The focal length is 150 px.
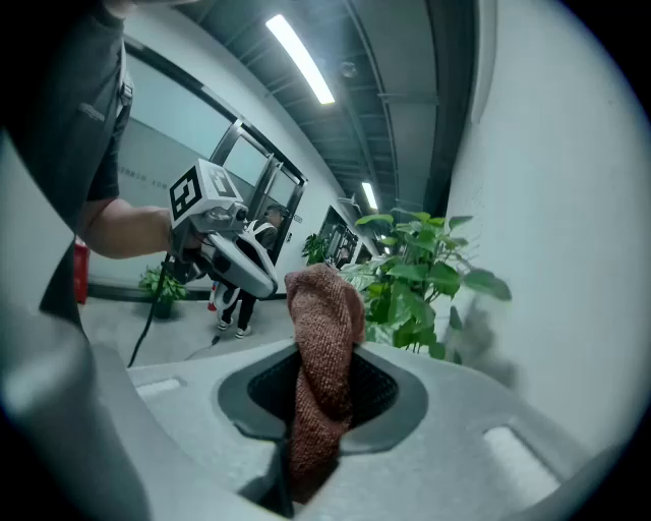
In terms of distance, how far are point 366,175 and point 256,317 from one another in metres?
3.672

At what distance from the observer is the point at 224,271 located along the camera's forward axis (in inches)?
6.52

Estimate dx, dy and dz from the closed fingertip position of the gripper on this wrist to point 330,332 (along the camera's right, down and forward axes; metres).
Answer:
(0.008, -0.014, -0.026)

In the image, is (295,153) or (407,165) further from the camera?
(295,153)

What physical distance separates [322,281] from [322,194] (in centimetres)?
389.1

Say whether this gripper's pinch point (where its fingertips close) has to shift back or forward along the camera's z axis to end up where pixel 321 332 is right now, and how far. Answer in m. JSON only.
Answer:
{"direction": "back", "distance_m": 0.025}

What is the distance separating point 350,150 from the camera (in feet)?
8.562

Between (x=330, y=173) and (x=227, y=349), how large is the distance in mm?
4023

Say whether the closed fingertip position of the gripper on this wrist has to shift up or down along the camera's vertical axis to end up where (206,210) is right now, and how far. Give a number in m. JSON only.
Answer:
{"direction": "up", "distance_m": 0.115}

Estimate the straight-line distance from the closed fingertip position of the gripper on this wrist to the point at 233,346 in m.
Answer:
1.861

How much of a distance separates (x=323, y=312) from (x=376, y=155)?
3.283m

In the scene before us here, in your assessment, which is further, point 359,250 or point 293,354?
point 359,250

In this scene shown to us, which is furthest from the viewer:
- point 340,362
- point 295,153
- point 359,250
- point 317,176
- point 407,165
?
point 359,250

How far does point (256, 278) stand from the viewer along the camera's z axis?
178 millimetres

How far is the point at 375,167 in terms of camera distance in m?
2.847

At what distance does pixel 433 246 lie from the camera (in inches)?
14.80

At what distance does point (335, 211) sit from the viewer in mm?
4264

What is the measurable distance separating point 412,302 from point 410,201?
3.369m

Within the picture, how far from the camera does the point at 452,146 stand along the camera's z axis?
1.511 meters

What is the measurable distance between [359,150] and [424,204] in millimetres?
1762

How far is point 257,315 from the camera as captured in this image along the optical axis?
2289 millimetres

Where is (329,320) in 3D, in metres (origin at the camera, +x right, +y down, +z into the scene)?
(0.001, 0.034, 0.085)

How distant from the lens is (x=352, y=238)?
16.180 feet

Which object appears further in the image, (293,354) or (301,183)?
(301,183)

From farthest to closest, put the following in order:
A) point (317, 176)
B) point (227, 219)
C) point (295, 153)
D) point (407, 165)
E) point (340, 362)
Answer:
point (317, 176)
point (295, 153)
point (407, 165)
point (227, 219)
point (340, 362)

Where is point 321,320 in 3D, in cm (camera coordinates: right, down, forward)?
(-0.3, 3.4, 8.6)

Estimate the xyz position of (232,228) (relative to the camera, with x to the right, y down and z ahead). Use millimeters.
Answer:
(-134, -46, 193)
